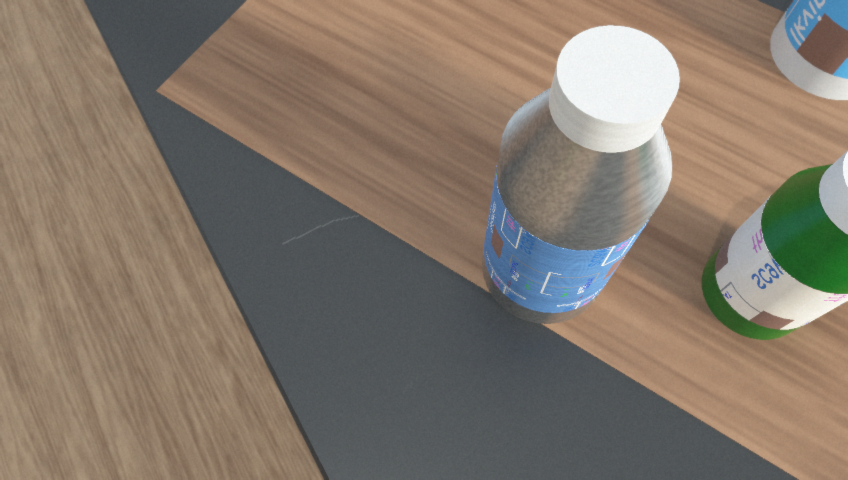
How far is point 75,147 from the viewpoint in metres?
1.242

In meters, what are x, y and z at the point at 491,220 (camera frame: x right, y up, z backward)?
(0.024, 0.007, -0.230)

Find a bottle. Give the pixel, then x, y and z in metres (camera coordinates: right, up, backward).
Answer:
(579, 174), at (0.042, 0.018, -0.175)

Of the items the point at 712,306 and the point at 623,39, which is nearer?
the point at 623,39

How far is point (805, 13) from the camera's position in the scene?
291 mm

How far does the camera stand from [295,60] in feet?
1.067

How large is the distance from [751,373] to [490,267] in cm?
11.1

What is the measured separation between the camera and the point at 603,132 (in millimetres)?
160

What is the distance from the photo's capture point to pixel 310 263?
28.1cm

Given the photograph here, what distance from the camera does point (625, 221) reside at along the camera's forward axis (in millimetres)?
185

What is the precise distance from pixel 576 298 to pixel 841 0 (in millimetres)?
171

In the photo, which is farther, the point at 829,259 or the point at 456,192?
the point at 456,192

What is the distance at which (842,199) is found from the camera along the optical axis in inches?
7.42

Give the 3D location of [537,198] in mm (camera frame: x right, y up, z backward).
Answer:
(32, 12, -186)

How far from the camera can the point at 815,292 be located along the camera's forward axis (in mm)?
214

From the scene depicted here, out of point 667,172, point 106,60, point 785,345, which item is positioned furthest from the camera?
point 106,60

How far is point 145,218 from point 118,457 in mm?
413

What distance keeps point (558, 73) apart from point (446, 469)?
0.507 ft
